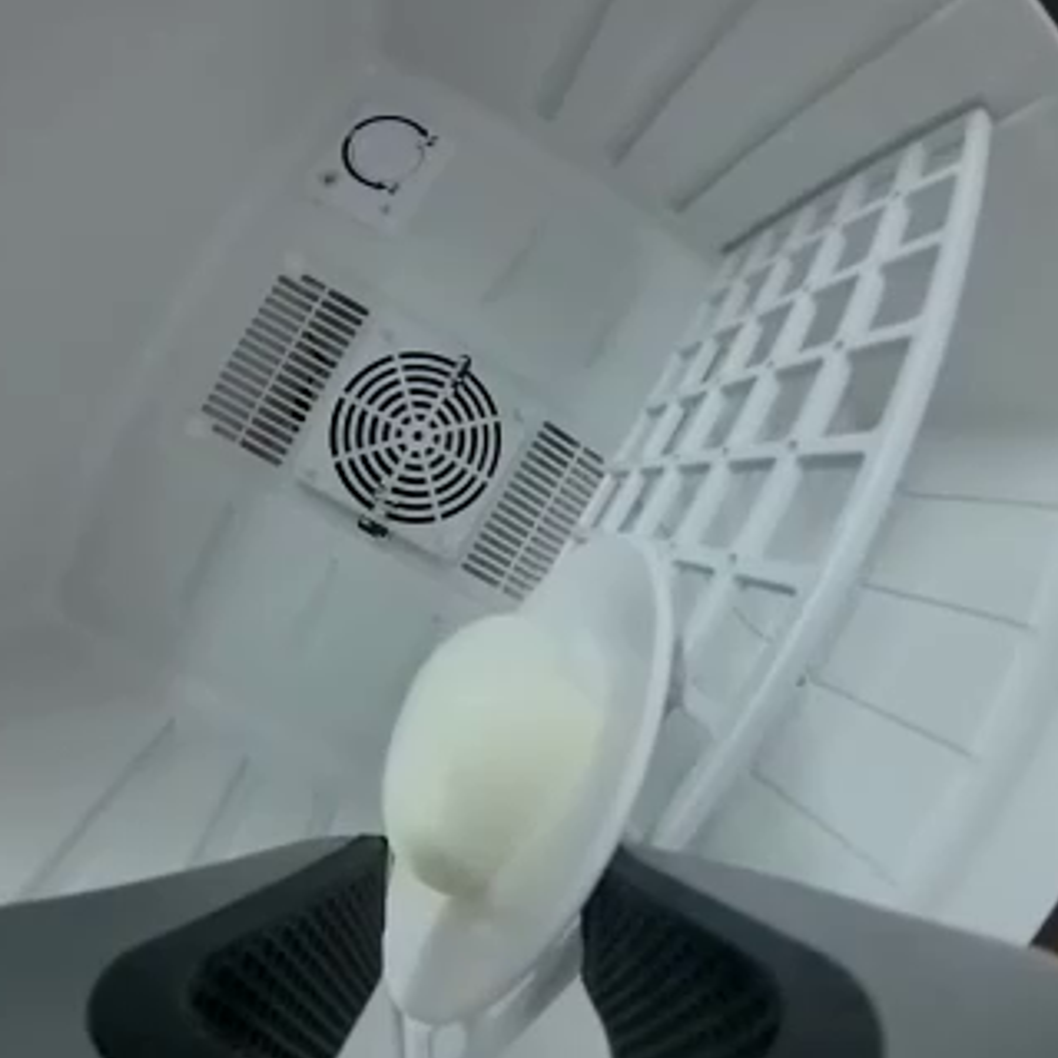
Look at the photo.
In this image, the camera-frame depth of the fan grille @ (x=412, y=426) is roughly 23 centimeters.
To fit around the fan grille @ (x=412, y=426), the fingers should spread 8 centimeters.
